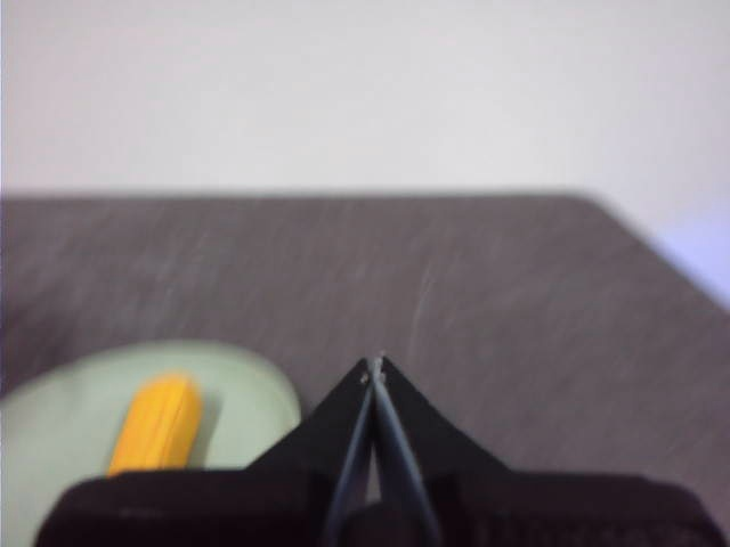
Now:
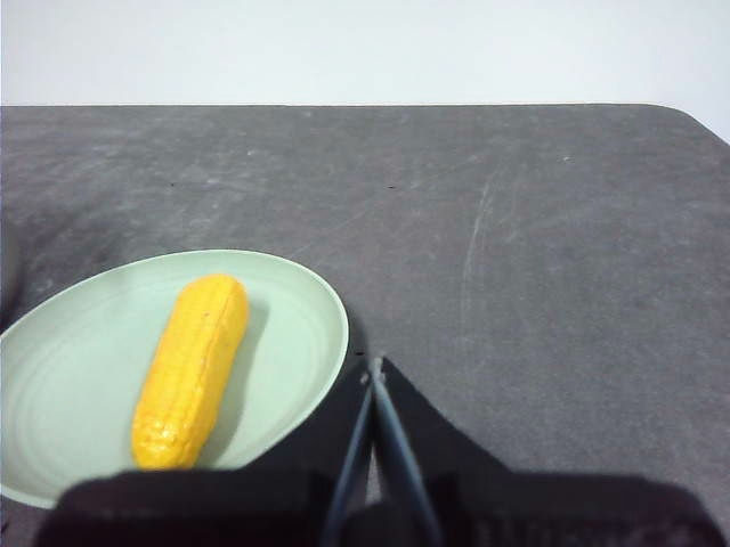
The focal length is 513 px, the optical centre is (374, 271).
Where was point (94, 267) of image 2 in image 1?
[47, 359]
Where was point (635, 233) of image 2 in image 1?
[558, 315]
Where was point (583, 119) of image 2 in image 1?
[510, 208]
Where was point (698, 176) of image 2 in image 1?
[610, 261]
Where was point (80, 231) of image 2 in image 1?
[28, 326]
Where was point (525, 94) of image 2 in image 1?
[458, 185]
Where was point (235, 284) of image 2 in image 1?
[189, 380]
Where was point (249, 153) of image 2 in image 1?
[200, 242]
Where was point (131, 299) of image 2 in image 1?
[83, 396]
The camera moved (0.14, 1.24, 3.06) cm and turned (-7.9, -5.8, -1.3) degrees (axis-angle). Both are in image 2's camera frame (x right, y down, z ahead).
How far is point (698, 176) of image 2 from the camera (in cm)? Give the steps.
In image 1: (610, 261)
Lens distortion: small
Corrected for the turn = (610, 261) rotated by (7.9, 5.8, 1.3) degrees = (681, 193)
Disparity in x = 681 - 698 = -17 px
Pixels from centre = 681 - 374 = 307 px
Depth = (focal length * move right - pixels from centre * move ahead) / disparity = (513 * 0.14 - 307 * 3.06) / (-17) = (71.82 - 939.42) / (-17) = -867.6 / (-17) = 51.0 cm
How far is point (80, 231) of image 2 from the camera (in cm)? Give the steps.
In image 1: (28, 326)
Lens distortion: small
Corrected for the turn = (28, 326) rotated by (7.9, 5.8, 1.3) degrees = (100, 247)
Disparity in x = 100 - 80 = 20 px
Pixels from centre = 100 - 374 = -274 px
Depth = (focal length * move right - pixels from centre * move ahead) / disparity = (513 * 0.14 - (-274) * 3.06) / 20 = (71.82 - (-838.44)) / 20 = 910.26 / 20 = 45.5 cm
